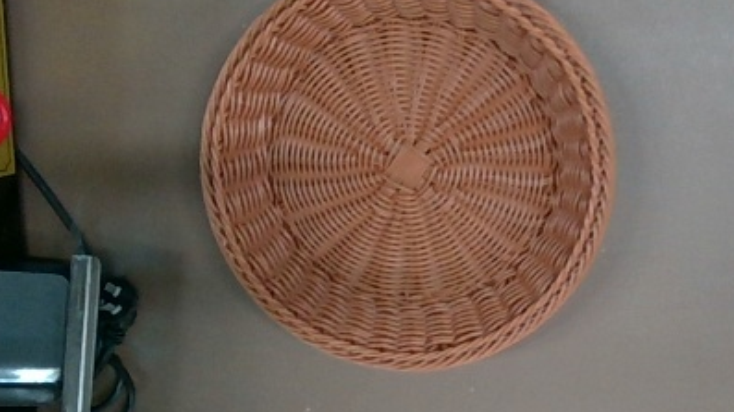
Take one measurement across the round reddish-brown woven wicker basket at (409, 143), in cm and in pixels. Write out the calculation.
Physical span ≈ 29.0 cm
Edges: (202, 163), (612, 163)
Apparent span = 612 - 202 = 410 px
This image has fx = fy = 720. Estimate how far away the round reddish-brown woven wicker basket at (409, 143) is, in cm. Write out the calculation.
Depth = focal length * physical span / apparent span = 720 * 29.0 / 410 = 50.9 cm
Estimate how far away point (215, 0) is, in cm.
54.4
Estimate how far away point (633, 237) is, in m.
0.559
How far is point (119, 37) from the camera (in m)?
0.555
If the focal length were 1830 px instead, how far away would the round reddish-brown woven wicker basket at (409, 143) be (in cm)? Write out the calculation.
Depth = focal length * physical span / apparent span = 1830 * 29.0 / 410 = 129.4 cm
